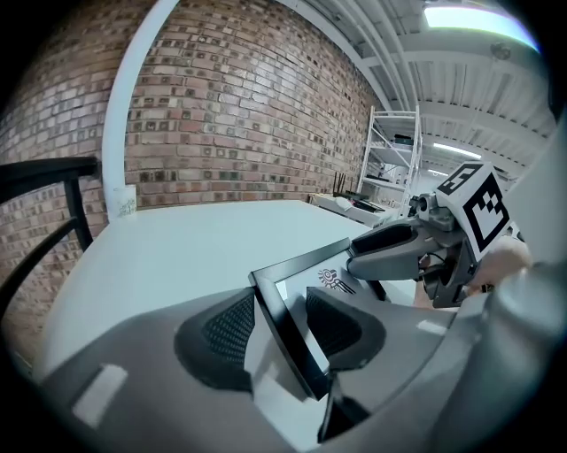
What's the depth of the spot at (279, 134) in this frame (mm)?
approx. 767 mm
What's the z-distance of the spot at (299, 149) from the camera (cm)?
approx. 90.2 cm
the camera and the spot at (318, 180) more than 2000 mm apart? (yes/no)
no
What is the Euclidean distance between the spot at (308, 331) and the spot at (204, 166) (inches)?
approx. 30.2 in
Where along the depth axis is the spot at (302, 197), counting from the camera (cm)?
approx. 111.1 cm
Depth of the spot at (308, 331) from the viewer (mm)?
approx. 101 mm
